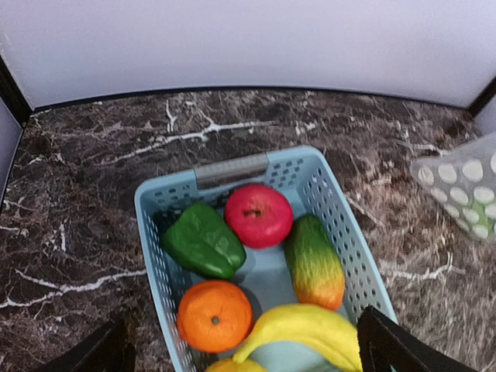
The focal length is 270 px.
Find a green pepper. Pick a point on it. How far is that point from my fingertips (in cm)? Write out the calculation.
Where the fingertips would meet: pixel (247, 327), depth ≈ 9.2 cm
Green pepper: pixel (203, 240), depth ≈ 25.5 cm
Forward = object depth - fingertip depth = 25.5 - 9.2 = 16.3 cm
Right of the fingertips ≈ -4.0 cm
Down from the fingertips ≈ -0.2 cm
Distance = √(forward² + right² + down²) = √(16.3² + (-4.0)² + (-0.2)²) = 16.8 cm
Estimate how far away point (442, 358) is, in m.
0.049
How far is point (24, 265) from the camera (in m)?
0.268
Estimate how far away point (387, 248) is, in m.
0.340
